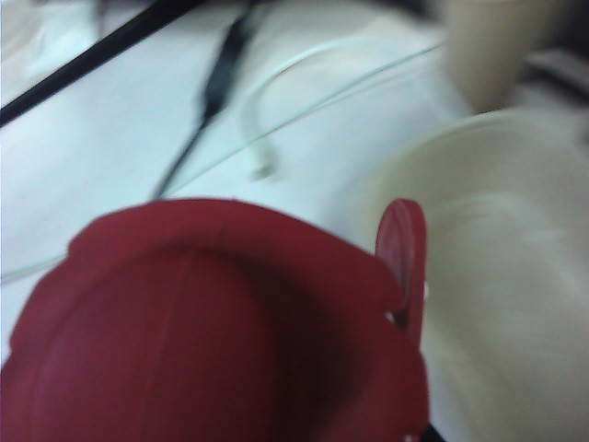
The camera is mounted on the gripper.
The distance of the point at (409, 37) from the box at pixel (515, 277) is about 20 cm.
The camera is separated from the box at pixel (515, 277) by 21 cm.
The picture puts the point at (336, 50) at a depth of 33 cm.
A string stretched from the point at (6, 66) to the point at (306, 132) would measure 32 cm.
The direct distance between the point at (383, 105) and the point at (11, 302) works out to 28 cm.
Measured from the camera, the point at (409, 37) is 32 cm away.
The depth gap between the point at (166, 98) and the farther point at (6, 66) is 6 cm.
